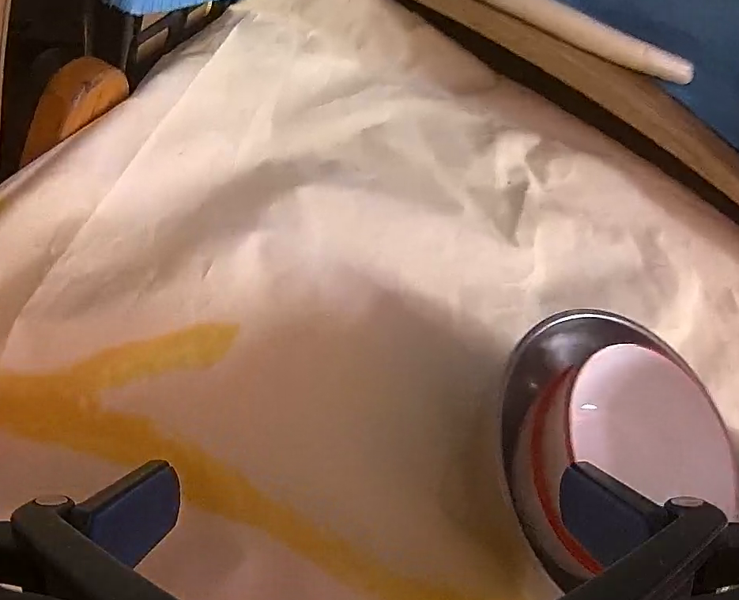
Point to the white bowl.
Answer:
(648, 422)

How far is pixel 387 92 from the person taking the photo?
1.080ft

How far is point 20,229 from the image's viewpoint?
0.526 feet

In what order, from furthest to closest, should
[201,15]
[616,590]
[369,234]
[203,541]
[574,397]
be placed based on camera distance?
1. [201,15]
2. [369,234]
3. [574,397]
4. [203,541]
5. [616,590]

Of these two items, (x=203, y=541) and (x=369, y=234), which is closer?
(x=203, y=541)

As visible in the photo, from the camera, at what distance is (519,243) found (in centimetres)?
29.1

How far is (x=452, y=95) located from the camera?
1.155 feet

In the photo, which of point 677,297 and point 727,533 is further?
point 677,297

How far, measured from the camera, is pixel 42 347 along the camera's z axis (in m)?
0.151

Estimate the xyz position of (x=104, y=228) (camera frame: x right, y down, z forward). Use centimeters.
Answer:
(-8.7, -2.4, 18.1)

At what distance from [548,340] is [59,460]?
0.523 feet

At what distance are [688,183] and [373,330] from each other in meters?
0.292

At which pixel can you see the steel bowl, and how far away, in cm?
(529,367), 18.9 cm

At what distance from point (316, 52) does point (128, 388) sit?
0.756ft

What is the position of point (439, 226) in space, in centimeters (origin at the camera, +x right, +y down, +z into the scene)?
(3.3, -3.4, 27.3)

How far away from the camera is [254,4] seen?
0.307m

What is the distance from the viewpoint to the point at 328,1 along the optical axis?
1.024ft

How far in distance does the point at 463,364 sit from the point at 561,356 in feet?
0.167

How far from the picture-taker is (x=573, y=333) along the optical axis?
20.2cm
